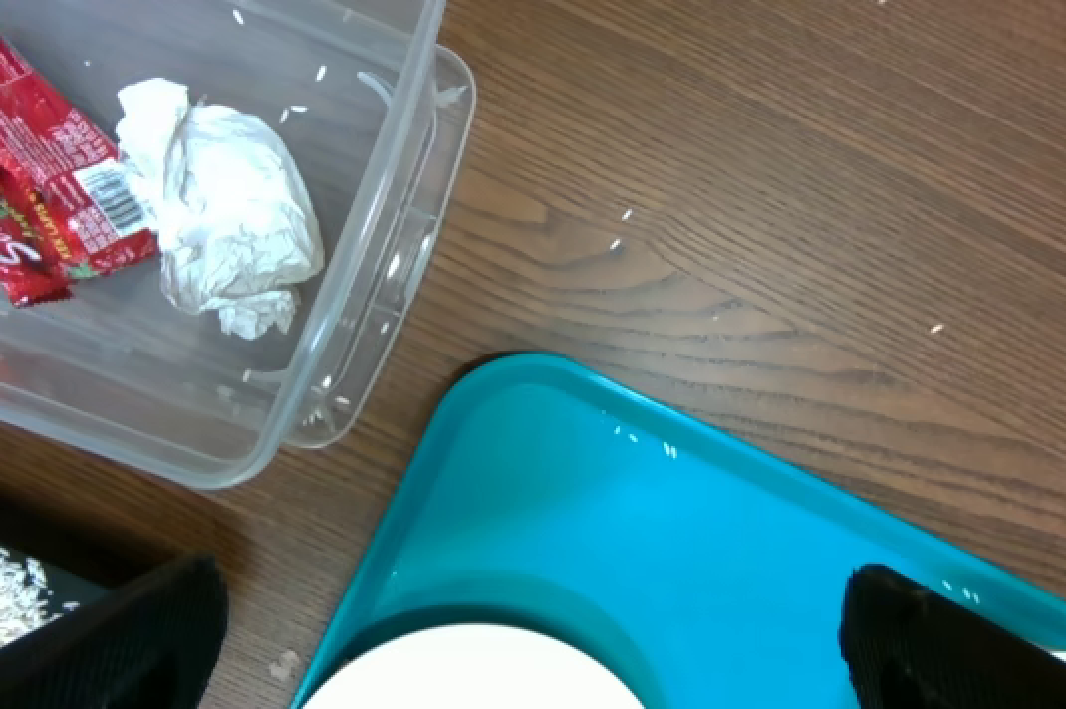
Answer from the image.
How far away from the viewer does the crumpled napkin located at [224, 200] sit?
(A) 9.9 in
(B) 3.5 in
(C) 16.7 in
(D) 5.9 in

A

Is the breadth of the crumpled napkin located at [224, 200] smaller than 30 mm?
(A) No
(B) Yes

A

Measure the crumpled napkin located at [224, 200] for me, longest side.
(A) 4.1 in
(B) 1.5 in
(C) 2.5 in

A

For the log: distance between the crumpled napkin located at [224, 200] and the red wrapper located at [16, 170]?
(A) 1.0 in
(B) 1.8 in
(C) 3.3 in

C

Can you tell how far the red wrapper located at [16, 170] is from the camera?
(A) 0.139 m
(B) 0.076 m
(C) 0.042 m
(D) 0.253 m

D

